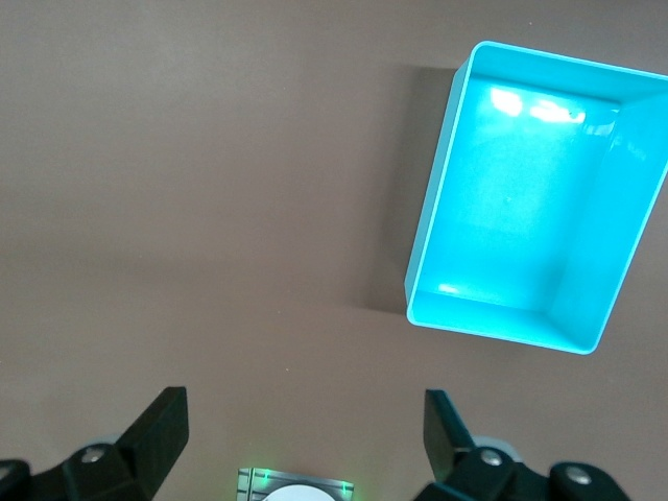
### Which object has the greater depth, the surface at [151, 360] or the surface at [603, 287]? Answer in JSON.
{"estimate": "surface at [151, 360]"}

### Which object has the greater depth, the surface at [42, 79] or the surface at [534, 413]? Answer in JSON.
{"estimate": "surface at [534, 413]"}

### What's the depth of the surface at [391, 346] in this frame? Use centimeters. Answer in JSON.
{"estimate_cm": 61.4}

